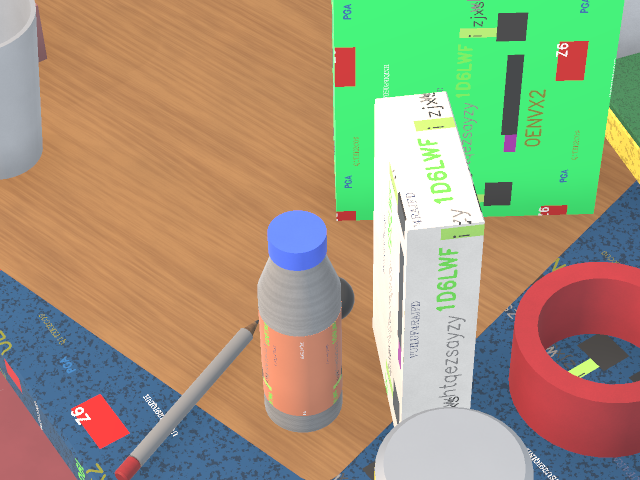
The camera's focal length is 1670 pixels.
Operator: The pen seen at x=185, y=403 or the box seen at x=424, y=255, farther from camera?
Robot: the pen
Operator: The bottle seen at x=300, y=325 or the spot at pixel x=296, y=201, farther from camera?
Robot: the spot at pixel x=296, y=201
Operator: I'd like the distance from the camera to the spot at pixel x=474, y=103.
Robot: approx. 0.971 m
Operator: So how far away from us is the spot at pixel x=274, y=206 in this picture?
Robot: approx. 1.050 m
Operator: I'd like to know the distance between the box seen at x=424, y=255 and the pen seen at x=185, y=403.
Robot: approx. 0.201 m
